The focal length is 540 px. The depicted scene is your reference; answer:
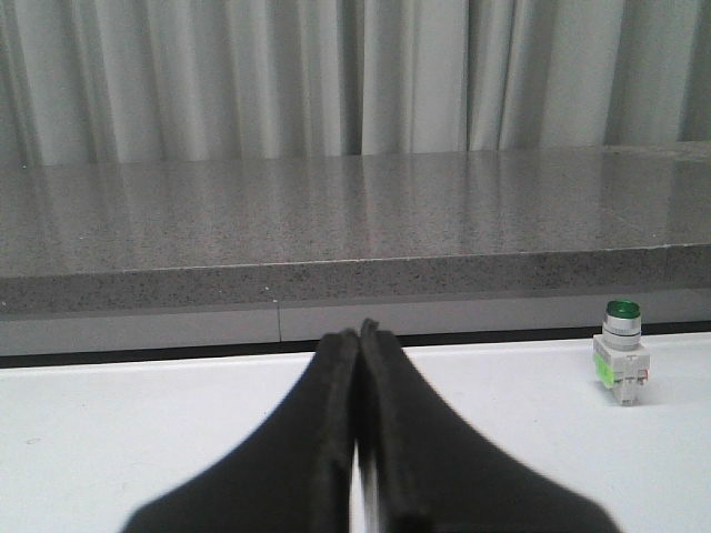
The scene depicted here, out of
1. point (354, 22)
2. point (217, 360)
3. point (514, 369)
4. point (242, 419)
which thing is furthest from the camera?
point (354, 22)

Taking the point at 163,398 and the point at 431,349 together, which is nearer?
the point at 163,398

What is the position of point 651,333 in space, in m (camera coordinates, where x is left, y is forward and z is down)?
(-0.298, 0.555, 0.093)

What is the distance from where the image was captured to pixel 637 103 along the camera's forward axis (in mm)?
1165

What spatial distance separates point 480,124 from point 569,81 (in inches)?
8.33

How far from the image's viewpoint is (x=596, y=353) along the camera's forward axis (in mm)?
459

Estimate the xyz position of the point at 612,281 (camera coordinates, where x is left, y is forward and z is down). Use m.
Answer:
(-0.245, 0.524, 0.038)

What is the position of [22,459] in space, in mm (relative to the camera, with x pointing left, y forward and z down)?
(249, 409, 162)

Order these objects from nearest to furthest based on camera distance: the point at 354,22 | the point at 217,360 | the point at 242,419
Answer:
the point at 242,419
the point at 217,360
the point at 354,22

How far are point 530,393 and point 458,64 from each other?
2.507ft

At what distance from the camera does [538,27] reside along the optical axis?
107.7 centimetres

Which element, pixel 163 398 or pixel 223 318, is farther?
pixel 223 318

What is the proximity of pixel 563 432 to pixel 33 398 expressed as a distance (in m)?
0.448

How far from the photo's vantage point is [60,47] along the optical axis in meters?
1.060

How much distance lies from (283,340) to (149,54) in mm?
788

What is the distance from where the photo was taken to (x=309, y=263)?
514 millimetres

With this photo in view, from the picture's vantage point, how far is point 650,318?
0.554 m

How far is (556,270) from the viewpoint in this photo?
20.40 inches

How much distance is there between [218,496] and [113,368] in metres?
0.525

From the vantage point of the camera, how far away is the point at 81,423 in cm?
44.8

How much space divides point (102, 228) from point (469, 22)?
0.776 meters

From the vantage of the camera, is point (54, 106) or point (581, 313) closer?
point (581, 313)

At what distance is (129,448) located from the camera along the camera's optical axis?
41.8 centimetres
